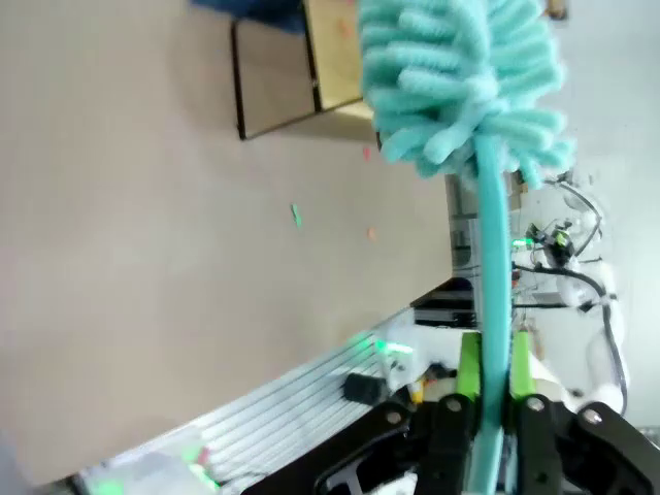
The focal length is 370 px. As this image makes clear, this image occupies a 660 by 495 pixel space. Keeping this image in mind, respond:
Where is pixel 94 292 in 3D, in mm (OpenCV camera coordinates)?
(-263, 28, 344)

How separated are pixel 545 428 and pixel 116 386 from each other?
418 millimetres

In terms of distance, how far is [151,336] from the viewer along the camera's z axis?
403mm

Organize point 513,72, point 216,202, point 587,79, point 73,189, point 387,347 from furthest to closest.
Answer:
point 587,79 > point 387,347 > point 216,202 > point 73,189 > point 513,72

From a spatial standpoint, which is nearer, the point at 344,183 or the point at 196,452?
the point at 196,452

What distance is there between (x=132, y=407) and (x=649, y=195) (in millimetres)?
3669

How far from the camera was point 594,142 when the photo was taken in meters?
2.556

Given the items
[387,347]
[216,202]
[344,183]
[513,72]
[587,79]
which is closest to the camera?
[513,72]

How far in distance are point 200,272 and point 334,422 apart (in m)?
0.562

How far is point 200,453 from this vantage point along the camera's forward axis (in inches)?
21.31

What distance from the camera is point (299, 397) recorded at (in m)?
0.764

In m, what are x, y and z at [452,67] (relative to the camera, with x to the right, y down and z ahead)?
(0.044, -0.077, 0.125)

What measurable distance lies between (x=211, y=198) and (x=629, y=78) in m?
3.597

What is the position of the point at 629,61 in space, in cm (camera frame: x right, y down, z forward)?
(256.9, -180.5, 217.5)

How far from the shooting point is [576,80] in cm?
249.5

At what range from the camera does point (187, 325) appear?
0.453 meters

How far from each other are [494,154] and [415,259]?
89.7cm

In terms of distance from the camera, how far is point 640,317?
2.597 m

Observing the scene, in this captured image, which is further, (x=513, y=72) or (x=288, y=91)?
(x=288, y=91)

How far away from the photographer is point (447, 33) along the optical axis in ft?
0.406

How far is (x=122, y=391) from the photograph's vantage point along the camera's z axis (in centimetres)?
36.0

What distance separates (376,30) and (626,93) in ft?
11.810

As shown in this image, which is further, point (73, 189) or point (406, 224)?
point (406, 224)
